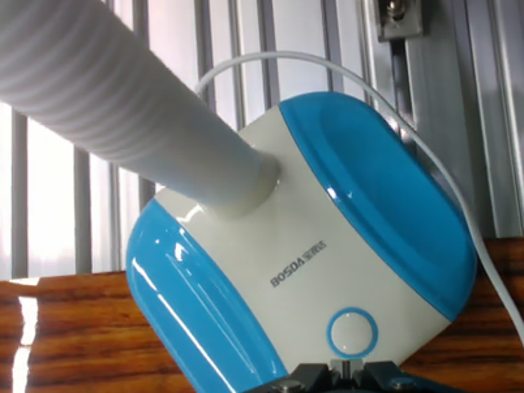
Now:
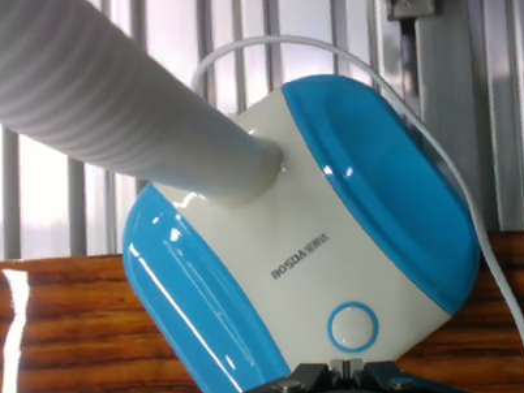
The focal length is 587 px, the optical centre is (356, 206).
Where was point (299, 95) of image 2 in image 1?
[295, 111]
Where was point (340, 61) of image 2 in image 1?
[334, 79]
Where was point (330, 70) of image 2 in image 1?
[325, 88]
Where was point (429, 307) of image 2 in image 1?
[428, 313]
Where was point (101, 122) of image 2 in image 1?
[98, 109]
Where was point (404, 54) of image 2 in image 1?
[396, 72]
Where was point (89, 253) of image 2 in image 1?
[94, 270]
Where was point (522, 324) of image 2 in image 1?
[522, 329]
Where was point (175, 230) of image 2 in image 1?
[178, 245]
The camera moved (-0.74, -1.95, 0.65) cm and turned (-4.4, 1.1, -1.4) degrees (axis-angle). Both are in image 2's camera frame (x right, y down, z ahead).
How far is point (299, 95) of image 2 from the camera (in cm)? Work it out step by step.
Match in image 1: (295, 111)
Lens distortion: small
Without the rotation = (295, 111) rotated by (4.4, -1.1, 1.4) degrees = (285, 62)
Parallax in y = 62 - 95 = -33 px
Pixels from centre = 62 - 206 = -144 px
Depth = (focal length * move down - pixels from centre * move ahead) / parallax = (587 * (-1.95) - (-144) * 0.65) / (-33) = (-1144.65 - (-93.6)) / (-33) = -1051.05 / (-33) = 31.8 cm
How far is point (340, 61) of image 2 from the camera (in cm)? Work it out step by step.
Match in image 1: (334, 79)
Lens distortion: small
Without the rotation = (334, 79) rotated by (4.4, -1.1, 1.4) degrees = (326, 30)
Parallax in y = 30 - 61 = -31 px
Pixels from centre = 30 - 206 = -176 px
Depth = (focal length * move down - pixels from centre * move ahead) / parallax = (587 * (-1.95) - (-176) * 0.65) / (-31) = (-1144.65 - (-114.4)) / (-31) = -1030.25 / (-31) = 33.2 cm
